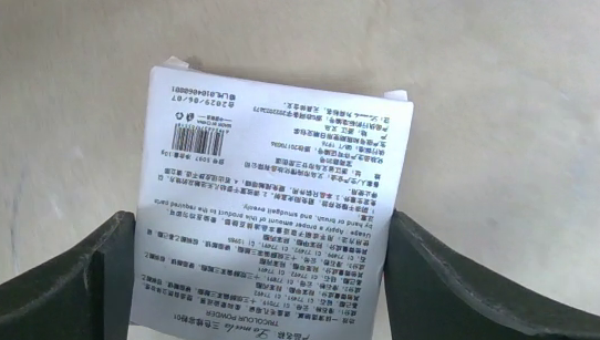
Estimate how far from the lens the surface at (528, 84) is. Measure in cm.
About 17.8 cm from the camera.
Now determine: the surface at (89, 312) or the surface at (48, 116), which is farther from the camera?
That would be the surface at (48, 116).
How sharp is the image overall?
Somewhat soft and grainy
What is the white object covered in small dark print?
It is a small product box, with text naming it as a tricolour powder.
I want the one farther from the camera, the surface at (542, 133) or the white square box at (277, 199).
My answer is the surface at (542, 133).
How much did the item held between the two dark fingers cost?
I can't tell its price from the photo.
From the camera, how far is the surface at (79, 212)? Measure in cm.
I'd say 16.2 cm.
